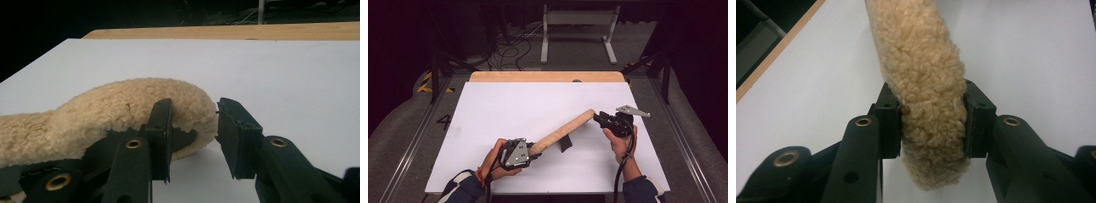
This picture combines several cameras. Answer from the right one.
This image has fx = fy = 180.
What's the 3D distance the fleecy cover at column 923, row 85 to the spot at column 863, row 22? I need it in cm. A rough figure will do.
32cm
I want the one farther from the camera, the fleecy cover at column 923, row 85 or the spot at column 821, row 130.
the spot at column 821, row 130
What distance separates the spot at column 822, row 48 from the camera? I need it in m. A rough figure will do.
0.35m
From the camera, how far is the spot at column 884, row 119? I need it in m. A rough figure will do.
0.09m
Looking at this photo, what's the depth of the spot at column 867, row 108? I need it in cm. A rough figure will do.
23cm
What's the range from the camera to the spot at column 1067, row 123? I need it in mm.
148mm
